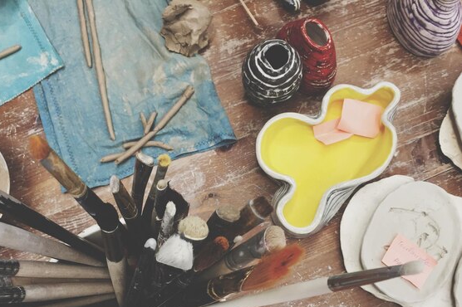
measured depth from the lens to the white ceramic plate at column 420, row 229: 86.3 centimetres
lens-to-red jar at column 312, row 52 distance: 85.5 centimetres
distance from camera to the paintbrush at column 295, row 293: 56.7 centimetres
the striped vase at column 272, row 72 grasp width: 8.4 centimetres
